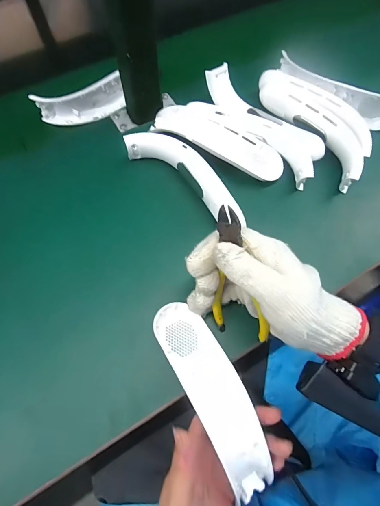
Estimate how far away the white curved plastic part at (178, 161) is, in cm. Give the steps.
Endpoints: (122, 136), (246, 223)
Actual span ≈ 19.6 cm
Span in the image = √((246 - 122)² + (223 - 136)²) = 151 px
Focal length ≈ 310 px
Depth = focal length × actual span / span in the image = 310 × 19.6 / 151 = 40.2 cm
